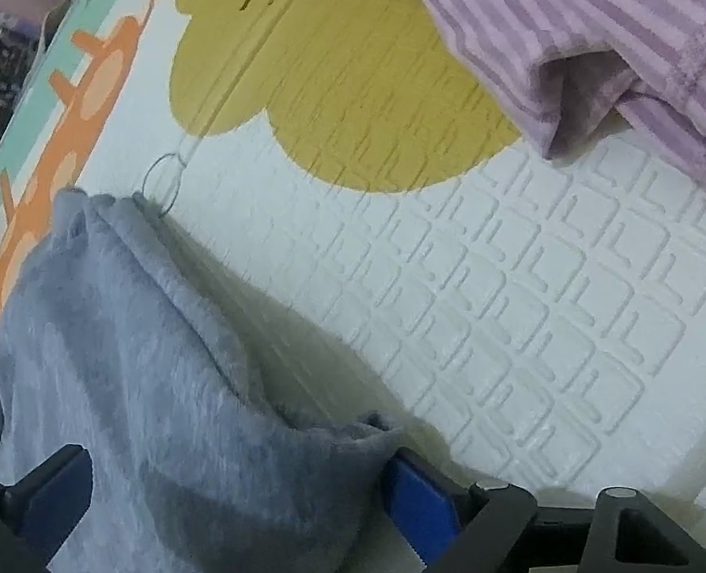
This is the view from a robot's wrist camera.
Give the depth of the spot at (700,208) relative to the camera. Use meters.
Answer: 0.131 meters
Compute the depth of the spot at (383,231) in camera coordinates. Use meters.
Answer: 0.199 meters
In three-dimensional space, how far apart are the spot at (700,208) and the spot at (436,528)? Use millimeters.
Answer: 101 millimeters
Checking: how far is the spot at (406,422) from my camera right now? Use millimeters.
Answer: 168 millimeters
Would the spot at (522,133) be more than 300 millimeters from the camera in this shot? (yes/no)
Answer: No
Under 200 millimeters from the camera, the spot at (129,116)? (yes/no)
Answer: No
